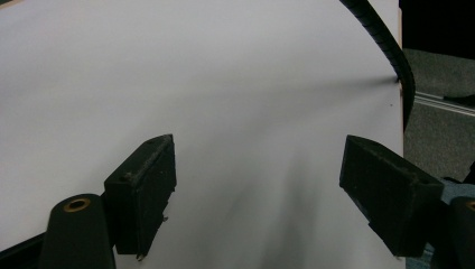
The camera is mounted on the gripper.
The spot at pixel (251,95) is 0.0 centimeters above the table.
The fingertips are 4.8 centimeters off the table.
